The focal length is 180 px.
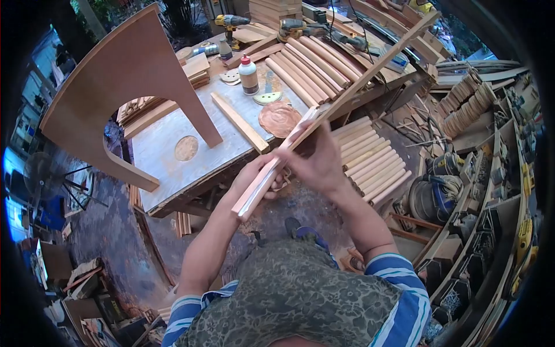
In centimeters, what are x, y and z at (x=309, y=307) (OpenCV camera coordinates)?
(4.1, 18.0, 18.0)

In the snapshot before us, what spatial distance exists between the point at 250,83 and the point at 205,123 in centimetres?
26.8

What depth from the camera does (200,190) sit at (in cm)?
65.3

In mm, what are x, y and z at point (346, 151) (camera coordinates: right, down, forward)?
(383, -106, 931)

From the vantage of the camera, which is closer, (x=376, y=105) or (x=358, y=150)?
(x=358, y=150)

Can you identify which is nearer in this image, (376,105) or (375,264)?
(375,264)

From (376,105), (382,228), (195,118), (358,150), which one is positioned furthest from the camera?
(376,105)

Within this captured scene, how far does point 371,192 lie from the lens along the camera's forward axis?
884mm

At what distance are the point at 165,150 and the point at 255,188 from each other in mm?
554

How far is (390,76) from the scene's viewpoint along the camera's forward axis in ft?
2.630

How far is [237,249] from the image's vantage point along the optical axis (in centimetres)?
134.4

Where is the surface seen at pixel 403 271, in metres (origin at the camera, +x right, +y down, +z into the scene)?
(0.214, 0.174, 0.210)

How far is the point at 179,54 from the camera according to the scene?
70.8cm

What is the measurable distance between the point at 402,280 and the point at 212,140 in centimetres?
65.7

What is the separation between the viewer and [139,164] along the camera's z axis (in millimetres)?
635

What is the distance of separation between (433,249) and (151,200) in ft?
4.578

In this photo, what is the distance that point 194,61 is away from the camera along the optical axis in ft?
2.281

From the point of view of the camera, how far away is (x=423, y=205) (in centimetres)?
107.9

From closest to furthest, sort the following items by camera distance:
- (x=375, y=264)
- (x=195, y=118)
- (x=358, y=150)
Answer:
(x=375, y=264) → (x=195, y=118) → (x=358, y=150)

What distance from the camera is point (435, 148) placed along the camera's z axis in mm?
1498

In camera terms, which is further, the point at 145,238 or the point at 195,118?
the point at 145,238

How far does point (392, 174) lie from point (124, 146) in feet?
9.779

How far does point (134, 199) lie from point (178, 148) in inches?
32.05
